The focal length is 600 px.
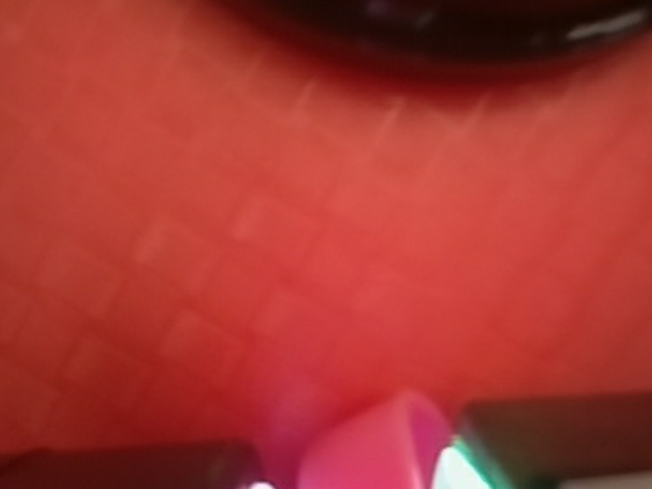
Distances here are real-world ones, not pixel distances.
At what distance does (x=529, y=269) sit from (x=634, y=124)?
0.071 ft

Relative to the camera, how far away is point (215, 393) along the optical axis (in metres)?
0.07

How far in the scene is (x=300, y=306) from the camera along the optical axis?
0.232 feet

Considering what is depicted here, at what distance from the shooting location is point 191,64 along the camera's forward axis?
69 millimetres

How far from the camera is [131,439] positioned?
7.1 cm

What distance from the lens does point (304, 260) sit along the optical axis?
70 millimetres

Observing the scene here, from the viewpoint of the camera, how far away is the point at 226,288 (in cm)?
7.1

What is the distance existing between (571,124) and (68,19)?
5.9 centimetres

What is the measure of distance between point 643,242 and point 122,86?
6.4cm

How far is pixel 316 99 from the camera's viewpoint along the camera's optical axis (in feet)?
0.23

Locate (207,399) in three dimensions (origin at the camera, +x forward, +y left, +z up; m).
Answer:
(0.071, 0.014, -0.018)

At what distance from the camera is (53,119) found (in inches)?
2.72

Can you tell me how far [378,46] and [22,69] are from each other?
4.0 cm

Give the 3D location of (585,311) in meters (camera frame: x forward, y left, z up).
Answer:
(0.071, -0.032, -0.008)

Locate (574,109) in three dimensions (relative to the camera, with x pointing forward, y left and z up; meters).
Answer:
(0.070, -0.029, 0.016)

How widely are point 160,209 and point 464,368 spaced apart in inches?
1.59

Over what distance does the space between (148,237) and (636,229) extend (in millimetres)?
58

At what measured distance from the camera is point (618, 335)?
0.235 feet
